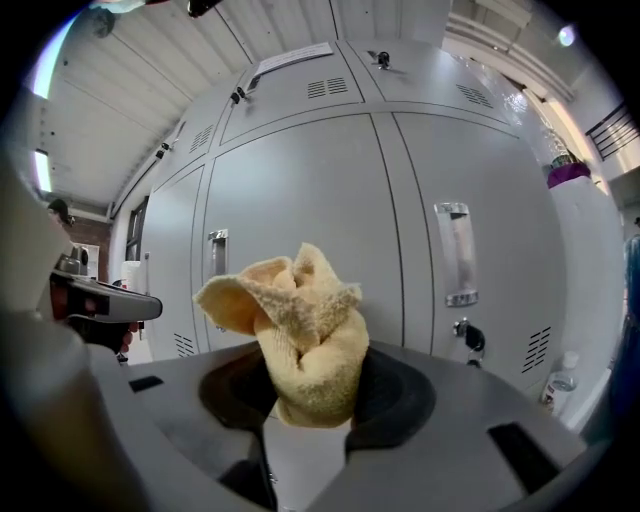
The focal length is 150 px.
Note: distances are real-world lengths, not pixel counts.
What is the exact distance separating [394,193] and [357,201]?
40mm

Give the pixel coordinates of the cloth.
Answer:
(300, 331)

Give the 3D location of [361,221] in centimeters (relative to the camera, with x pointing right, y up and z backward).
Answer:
(4.2, 3.9, -14.5)

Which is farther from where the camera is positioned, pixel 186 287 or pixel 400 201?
pixel 186 287

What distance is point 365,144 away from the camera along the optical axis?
151 millimetres

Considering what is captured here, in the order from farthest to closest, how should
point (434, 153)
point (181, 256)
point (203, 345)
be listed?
point (181, 256) > point (203, 345) > point (434, 153)

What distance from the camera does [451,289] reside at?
0.119 meters

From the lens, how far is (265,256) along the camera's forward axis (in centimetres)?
16.7

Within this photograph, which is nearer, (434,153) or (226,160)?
(434,153)

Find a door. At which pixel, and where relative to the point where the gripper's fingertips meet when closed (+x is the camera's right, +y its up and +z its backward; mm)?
(300, 189), offset (-15, 134, -57)

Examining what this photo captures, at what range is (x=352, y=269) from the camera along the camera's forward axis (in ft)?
0.473

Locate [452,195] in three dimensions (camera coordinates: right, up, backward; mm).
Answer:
(143, 70, -125)

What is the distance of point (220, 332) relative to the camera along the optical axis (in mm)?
176

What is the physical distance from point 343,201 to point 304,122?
0.146m

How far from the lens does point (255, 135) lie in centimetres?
19.1

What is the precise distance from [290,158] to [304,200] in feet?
0.223

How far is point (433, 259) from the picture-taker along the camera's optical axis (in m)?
0.126

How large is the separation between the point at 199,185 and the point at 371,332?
0.341 meters

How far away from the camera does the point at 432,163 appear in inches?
5.17
